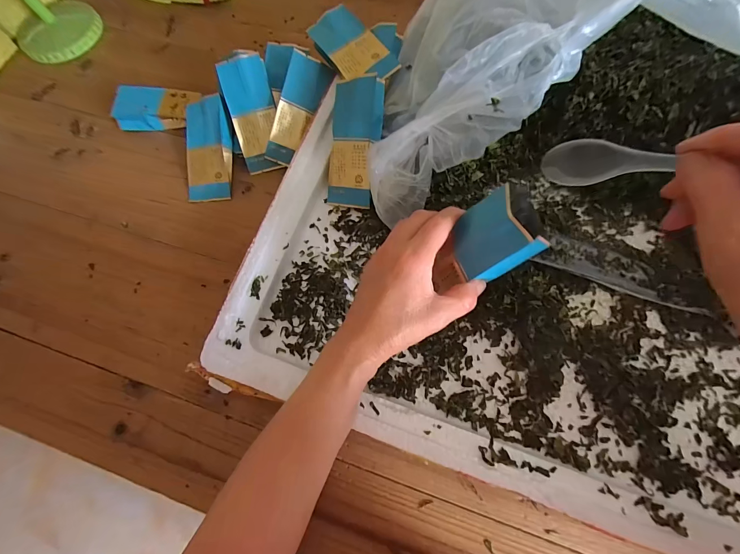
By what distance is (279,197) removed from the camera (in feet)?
1.087

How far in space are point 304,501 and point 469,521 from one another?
0.153 metres

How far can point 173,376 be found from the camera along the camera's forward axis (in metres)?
0.333

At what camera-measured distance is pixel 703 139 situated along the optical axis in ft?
0.590

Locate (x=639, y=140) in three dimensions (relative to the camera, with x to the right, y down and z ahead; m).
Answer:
(0.271, -0.137, 0.315)

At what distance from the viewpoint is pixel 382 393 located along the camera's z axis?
29.2cm

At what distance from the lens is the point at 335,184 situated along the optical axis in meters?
0.350

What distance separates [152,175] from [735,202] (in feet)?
1.777

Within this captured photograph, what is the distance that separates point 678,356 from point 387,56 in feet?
1.357

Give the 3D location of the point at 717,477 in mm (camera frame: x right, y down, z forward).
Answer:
(287, 166, 259)

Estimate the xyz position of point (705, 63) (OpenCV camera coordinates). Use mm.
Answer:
(295, -188, 275)

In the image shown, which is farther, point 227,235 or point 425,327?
point 227,235

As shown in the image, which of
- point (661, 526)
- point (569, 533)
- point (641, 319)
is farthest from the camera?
point (641, 319)

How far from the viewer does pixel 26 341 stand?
345 mm

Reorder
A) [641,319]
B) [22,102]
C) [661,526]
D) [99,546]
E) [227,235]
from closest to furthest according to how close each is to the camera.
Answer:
[661,526], [641,319], [227,235], [22,102], [99,546]

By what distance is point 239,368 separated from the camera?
287mm

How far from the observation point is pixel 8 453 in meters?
0.811

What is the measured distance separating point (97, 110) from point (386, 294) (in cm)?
53.3

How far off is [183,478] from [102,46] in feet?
2.103

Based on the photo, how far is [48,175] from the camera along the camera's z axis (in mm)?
417

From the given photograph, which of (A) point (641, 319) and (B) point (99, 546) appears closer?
(A) point (641, 319)

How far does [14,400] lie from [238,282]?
27.2 cm

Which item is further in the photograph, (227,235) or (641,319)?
(227,235)
